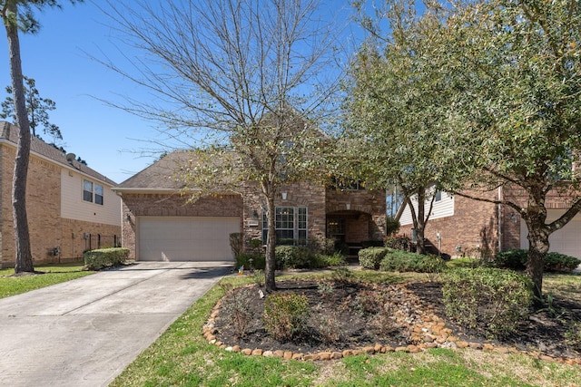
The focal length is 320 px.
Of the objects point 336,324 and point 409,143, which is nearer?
point 336,324

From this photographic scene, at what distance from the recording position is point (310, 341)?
4625 millimetres

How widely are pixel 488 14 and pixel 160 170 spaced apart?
14.9 metres

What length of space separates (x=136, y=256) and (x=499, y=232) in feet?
53.7

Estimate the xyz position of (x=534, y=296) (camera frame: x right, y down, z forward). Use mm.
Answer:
(4208, 1786, 5445)

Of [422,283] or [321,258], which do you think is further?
[321,258]

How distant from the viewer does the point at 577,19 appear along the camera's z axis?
4516mm

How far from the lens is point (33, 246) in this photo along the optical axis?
15.0 m

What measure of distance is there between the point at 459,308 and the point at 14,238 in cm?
1795

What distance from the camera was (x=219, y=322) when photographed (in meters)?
5.54

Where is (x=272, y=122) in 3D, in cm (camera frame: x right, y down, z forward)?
(-40, -160, 711)

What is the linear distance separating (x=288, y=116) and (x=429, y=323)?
190 inches

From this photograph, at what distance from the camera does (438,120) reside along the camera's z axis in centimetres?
523

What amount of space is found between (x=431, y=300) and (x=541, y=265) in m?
2.09

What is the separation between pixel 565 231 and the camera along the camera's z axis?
547 inches

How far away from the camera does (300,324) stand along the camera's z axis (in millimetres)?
4758

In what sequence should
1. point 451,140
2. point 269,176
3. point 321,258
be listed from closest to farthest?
point 451,140
point 269,176
point 321,258

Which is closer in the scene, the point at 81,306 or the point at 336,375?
the point at 336,375

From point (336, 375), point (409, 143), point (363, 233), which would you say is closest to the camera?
point (336, 375)

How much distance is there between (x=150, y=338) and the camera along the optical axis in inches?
200

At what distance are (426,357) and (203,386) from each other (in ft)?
9.44

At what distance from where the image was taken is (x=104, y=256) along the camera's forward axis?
12.6 m

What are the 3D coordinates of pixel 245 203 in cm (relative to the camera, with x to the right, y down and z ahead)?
(-190, 42, 1336)
